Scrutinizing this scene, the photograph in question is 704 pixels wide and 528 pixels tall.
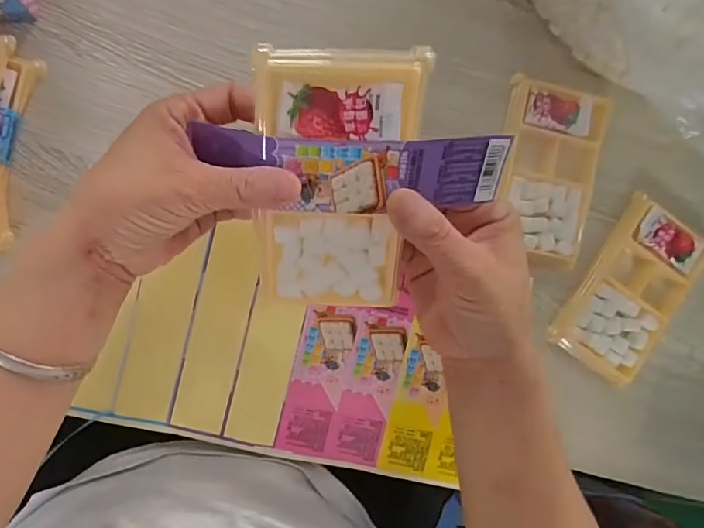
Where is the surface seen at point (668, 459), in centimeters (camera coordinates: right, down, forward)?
(25.5, 15.9, 41.1)

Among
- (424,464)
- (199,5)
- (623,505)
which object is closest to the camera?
(199,5)

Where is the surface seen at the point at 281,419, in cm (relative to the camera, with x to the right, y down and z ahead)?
(-5.2, 11.4, 34.5)

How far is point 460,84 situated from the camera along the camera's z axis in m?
0.383

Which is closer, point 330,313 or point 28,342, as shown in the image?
point 28,342

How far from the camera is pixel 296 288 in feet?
0.859

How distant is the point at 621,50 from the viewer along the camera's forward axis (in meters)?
0.342

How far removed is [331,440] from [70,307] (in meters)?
0.216

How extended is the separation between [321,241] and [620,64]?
26.7 centimetres

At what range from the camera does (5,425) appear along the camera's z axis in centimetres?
22.1

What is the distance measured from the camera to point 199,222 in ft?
0.878

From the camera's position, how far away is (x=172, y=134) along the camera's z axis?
8.99 inches

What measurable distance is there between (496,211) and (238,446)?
0.244 meters

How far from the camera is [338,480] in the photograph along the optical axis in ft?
1.212

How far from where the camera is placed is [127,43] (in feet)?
1.065

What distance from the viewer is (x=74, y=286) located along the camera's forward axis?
0.216 metres

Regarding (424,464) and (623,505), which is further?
(623,505)

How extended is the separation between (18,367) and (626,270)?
1.375 feet

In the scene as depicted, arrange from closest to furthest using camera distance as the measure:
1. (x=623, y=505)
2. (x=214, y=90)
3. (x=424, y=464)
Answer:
(x=214, y=90), (x=424, y=464), (x=623, y=505)

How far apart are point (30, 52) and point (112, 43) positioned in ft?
0.179

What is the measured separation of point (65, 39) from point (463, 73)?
29.6cm

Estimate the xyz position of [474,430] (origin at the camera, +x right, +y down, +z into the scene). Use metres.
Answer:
(0.072, 0.099, 0.289)

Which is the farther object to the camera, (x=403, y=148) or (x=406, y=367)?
(x=406, y=367)
